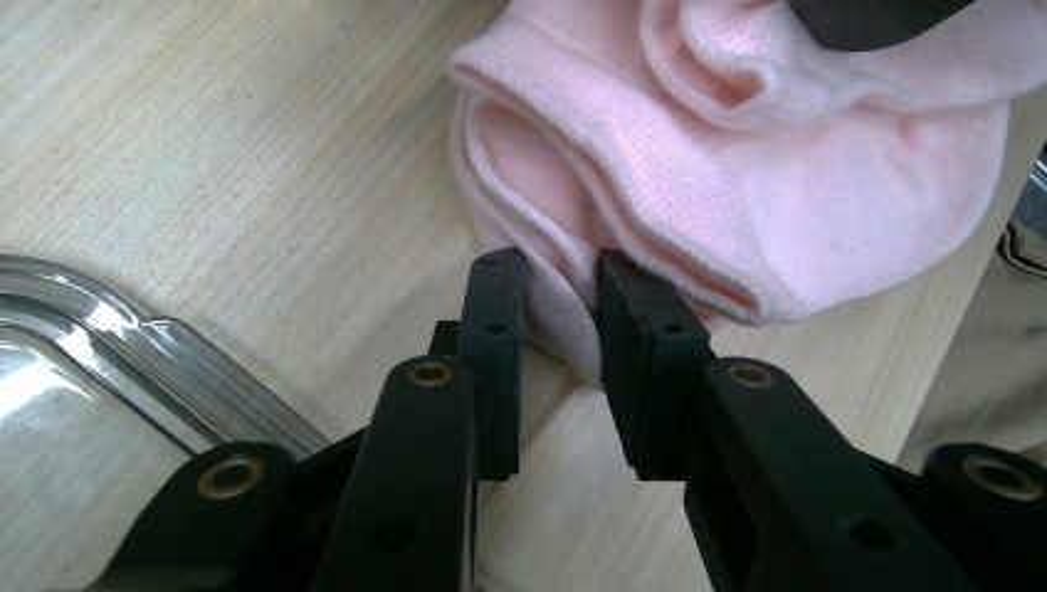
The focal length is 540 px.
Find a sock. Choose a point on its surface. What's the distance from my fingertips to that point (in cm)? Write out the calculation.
Where the fingertips would meet: pixel (571, 305), depth ≈ 11.2 cm
Sock: pixel (801, 186), depth ≈ 8.6 cm
Ahead = object depth - fingertip depth = 8.6 - 11.2 = -2.6 cm
Right of the fingertips ≈ 3.5 cm
Down from the fingertips ≈ -2.0 cm
Total distance = √(ahead² + right² + down²) = √((-2.6)² + 3.5² + (-2.0)²) = 4.8 cm
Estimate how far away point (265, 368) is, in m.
0.102
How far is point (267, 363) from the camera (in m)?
0.103
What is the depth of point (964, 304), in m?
0.140
